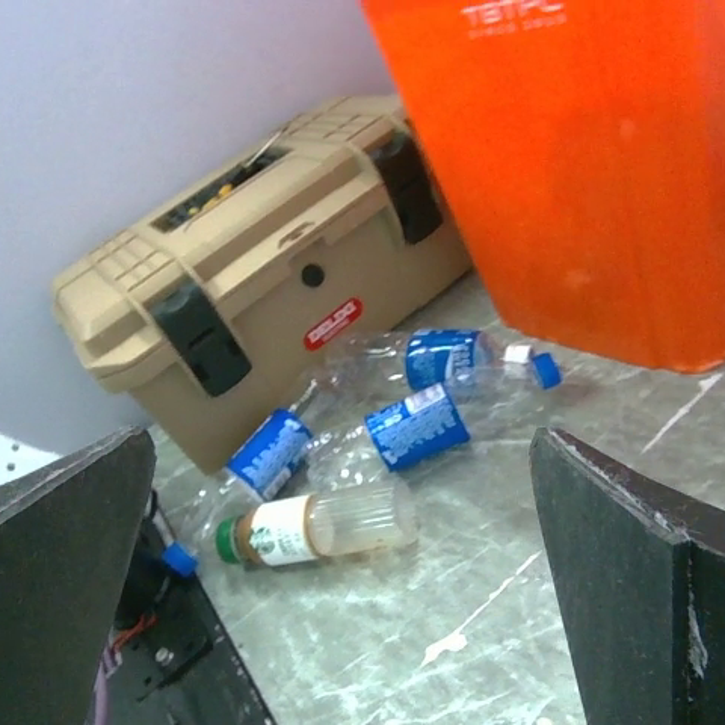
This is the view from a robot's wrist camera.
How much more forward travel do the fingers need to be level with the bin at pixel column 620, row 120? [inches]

11.9 in

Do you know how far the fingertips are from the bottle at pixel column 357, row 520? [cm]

37.7 cm

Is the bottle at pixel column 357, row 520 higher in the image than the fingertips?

no

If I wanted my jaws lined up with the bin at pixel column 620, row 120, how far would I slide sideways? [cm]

right 16.5 cm

